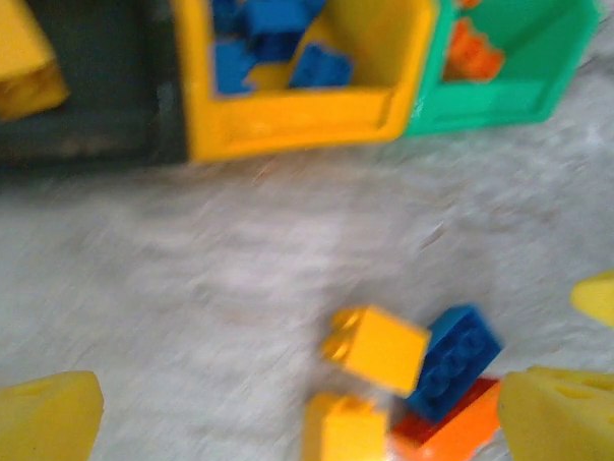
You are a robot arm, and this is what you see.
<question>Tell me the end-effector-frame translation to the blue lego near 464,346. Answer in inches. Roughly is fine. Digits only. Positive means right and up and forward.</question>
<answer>4, -3, 4</answer>
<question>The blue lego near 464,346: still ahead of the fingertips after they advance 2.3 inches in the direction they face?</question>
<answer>Yes.</answer>
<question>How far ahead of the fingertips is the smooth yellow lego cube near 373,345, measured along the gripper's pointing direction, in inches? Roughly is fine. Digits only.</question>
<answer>3</answer>
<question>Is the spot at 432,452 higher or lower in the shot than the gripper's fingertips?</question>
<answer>Lower.</answer>
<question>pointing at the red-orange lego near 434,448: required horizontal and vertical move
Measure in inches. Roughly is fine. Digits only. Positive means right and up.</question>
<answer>3, -4</answer>
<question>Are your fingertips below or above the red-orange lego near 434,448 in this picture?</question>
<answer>Above.</answer>
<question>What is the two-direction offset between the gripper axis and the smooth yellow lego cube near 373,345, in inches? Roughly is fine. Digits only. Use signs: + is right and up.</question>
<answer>1, -2</answer>
